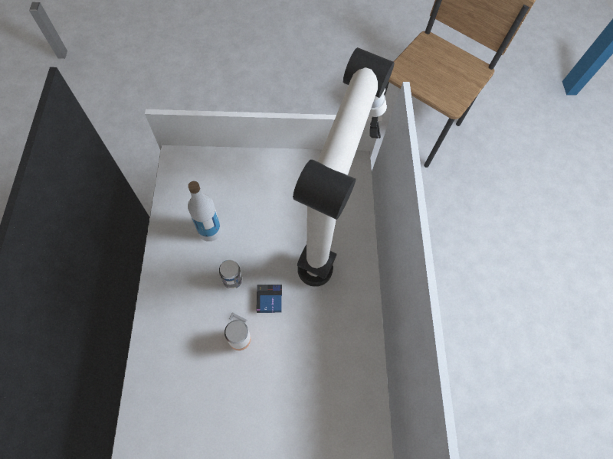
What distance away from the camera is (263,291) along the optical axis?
1.36 meters

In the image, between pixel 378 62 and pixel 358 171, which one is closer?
pixel 378 62

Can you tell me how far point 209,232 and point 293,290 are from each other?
0.32 m

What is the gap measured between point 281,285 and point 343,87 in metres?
1.75

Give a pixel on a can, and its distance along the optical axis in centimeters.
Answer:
(237, 335), 121.3 centimeters

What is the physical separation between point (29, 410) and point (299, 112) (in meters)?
2.01

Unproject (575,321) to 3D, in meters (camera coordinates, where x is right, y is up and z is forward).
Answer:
(1.335, -0.459, 2.184)

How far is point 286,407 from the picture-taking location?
1256 millimetres

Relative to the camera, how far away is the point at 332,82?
274.7cm

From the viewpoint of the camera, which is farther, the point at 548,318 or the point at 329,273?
the point at 548,318

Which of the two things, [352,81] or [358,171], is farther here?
[358,171]

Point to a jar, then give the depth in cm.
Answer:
(231, 274), 129.8 cm

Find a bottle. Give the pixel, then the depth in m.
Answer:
(203,213), 1.281 m

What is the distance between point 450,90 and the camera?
2163 millimetres

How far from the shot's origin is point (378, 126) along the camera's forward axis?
118.9cm

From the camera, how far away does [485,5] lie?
6.651ft

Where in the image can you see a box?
[269, 298]

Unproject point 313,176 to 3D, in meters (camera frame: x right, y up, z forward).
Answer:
(0.012, 0.099, 0.813)

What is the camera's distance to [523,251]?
233.0 centimetres

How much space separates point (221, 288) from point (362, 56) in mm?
805

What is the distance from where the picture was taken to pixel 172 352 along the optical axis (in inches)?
51.29
